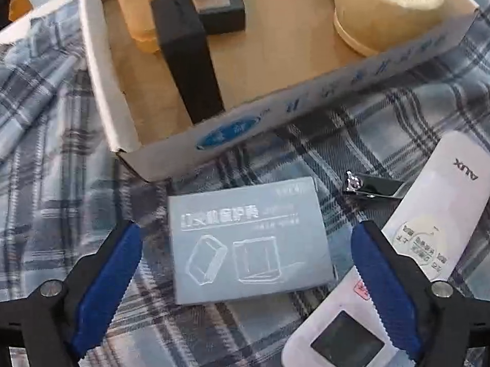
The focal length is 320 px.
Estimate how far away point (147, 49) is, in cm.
17.3
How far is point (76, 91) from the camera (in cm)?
18.4
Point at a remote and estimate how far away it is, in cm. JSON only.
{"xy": [429, 220], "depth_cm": 11.9}
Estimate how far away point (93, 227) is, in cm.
14.0
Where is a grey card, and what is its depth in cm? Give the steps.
Location: (247, 245)
Endpoints: (170, 252), (325, 230)
Apparent size = sqrt((325 - 170)**2 + (252 - 230)**2) = 157 px
True size ~ 6.3 cm
Depth = focal length * true size / apparent size = 320 * 6.3 / 157 = 12.8 cm
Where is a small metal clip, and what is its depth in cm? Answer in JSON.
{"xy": [371, 188], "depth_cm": 14.3}
